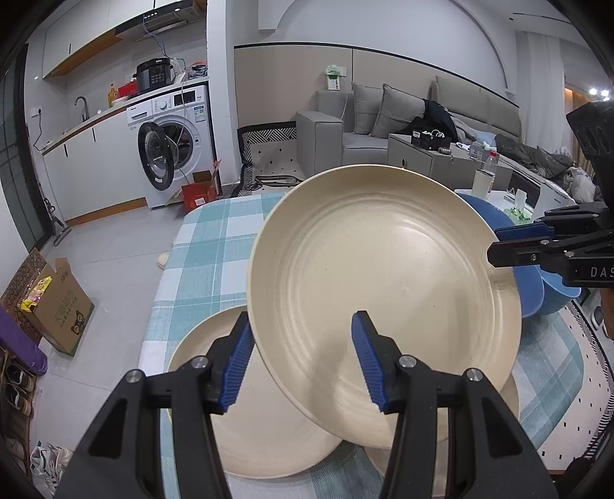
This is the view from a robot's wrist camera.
Q: Quick one: the grey sofa at 365,127 or the large cream plate at 383,291, which is farther out from the camera?
A: grey sofa
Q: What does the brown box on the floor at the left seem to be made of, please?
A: It seems to be made of cardboard.
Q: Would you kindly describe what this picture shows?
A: A gripper's jaws are in front of a round cream plate over a table with a checkered cloth, with a kitchen area and a grey sofa in the background.
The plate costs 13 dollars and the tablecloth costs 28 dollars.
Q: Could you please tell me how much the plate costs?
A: The plate costs 13 dollars.
Q: From the camera, how far is the surface at 460,335? I need it in metres.
A: 0.133
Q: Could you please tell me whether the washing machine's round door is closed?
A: No, it's open.
Q: From the camera, how far is the washing machine at 172,150? I need it in metres.
A: 1.157
Q: Looking at this photo, what's the depth of the surface at 134,268? I need it in metres.
A: 1.029
